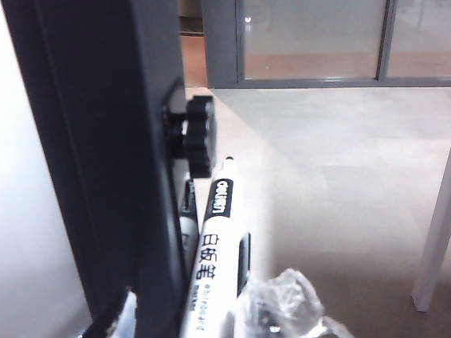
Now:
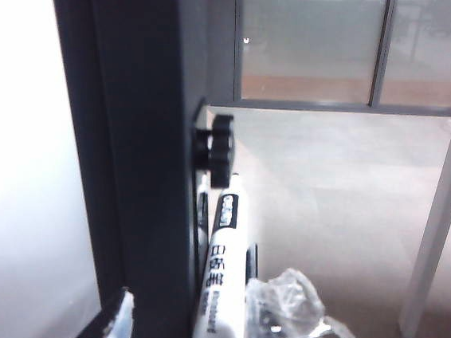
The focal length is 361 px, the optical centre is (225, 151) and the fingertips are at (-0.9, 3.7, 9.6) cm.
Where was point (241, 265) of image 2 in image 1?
[233, 256]
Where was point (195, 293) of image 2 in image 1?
[183, 287]
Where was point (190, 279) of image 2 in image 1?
[172, 272]
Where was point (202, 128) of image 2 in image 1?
[177, 112]
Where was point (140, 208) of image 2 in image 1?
[111, 201]
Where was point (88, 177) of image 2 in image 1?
[58, 177]
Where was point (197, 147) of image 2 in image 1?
[170, 133]
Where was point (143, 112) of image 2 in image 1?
[101, 99]
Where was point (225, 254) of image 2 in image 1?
[218, 244]
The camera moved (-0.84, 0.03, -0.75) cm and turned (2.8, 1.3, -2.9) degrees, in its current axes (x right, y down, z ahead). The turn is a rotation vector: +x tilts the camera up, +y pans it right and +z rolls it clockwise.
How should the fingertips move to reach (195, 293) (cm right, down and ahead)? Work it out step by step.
Same point in image 1: (183, 287)
Lens distortion: small
With the camera's turn undone = (183, 287) rotated by (-2.8, -1.3, 2.9) degrees = (166, 305)
Shift in x = 166 - 195 = -29 px
Pixels from centre = 166 - 225 = -59 px
Depth = (focal length * move right - pixels from centre * move ahead) / shift = (361 * (-0.84) - (-59) * (-0.75)) / (-29) = (-303.24 - 44.25) / (-29) = -347.49 / (-29) = 12.0 cm
Right of the camera = (x - centre x) * depth / focal length = (195 - 225) * 12.0 / 361 = -1.0 cm
Down from the camera = (y - centre y) * depth / focal length = (293 - 151) * 12.0 / 361 = 4.7 cm
Offset = (right, down, depth) - fingertips = (-1.0, 4.7, 12.0) - (-0.9, 3.7, 9.6) = (-0.1, 1.0, 2.4) cm
Would closing now pinch that exact spot? no
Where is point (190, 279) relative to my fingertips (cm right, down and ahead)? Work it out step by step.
Same point in image 1: (172, 272)
Lens distortion: small
With the camera's turn undone = (172, 272) rotated by (-2.8, -1.3, 2.9) degrees = (156, 289)
Shift in x = 156 - 190 = -34 px
Pixels from centre = 156 - 225 = -69 px
Depth = (focal length * move right - pixels from centre * move ahead) / shift = (361 * (-0.84) - (-69) * (-0.75)) / (-34) = (-303.24 - 51.75) / (-34) = -354.99 / (-34) = 10.4 cm
Right of the camera = (x - centre x) * depth / focal length = (190 - 225) * 10.4 / 361 = -1.0 cm
Down from the camera = (y - centre y) * depth / focal length = (279 - 151) * 10.4 / 361 = 3.7 cm
Offset = (right, down, depth) - fingertips = (-1.0, 3.7, 10.4) - (-0.9, 3.7, 9.6) = (-0.1, 0.0, 0.8) cm
Would closing now pinch that exact spot? maybe
